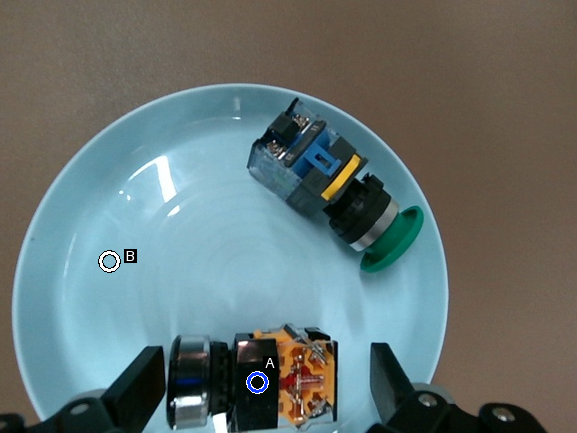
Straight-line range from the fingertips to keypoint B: 0.084 metres.
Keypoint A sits 0.028 metres from the gripper's fingertips.
